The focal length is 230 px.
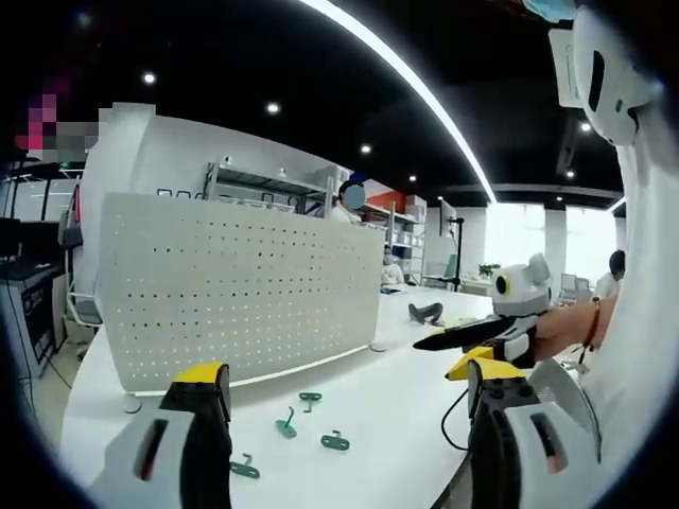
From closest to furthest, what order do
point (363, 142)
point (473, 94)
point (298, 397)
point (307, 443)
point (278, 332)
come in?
point (307, 443), point (298, 397), point (278, 332), point (473, 94), point (363, 142)

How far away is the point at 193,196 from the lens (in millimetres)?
2144

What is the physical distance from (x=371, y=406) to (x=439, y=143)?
12.932 feet

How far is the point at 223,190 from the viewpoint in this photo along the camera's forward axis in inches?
93.98

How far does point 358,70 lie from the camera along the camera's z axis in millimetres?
1813

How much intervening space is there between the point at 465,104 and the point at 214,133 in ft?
10.64

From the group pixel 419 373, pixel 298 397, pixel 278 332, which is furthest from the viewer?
pixel 419 373

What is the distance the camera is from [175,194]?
6.466 feet

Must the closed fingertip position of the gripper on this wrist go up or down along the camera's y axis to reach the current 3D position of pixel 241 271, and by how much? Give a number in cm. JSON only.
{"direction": "up", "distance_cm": 2.7}

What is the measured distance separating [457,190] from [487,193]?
765 mm

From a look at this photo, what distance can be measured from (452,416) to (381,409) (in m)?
0.15

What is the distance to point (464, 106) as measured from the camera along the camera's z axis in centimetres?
209.3

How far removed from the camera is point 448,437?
26.2 cm

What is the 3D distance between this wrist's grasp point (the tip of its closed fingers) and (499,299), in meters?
0.23

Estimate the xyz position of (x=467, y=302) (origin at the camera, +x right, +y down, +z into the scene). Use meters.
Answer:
(0.879, 0.311, 1.427)

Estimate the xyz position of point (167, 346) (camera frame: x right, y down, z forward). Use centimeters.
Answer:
(-32.0, 15.6, 28.6)

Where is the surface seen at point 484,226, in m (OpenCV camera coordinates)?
(3.436, -0.818, 4.744)

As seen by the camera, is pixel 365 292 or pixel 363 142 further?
pixel 363 142

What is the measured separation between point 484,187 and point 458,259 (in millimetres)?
2909

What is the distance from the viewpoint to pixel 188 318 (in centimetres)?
31.9

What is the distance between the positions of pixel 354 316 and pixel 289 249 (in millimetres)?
287

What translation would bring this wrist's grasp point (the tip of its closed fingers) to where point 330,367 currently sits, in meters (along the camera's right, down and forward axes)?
(-0.036, 0.230, 0.411)

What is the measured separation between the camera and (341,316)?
587 millimetres

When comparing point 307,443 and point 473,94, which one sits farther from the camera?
point 473,94

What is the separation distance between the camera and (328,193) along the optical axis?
2862 millimetres

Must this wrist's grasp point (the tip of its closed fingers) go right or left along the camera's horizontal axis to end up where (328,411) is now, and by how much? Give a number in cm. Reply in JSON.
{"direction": "left", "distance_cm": 2.9}

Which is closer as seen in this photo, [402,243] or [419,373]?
[419,373]
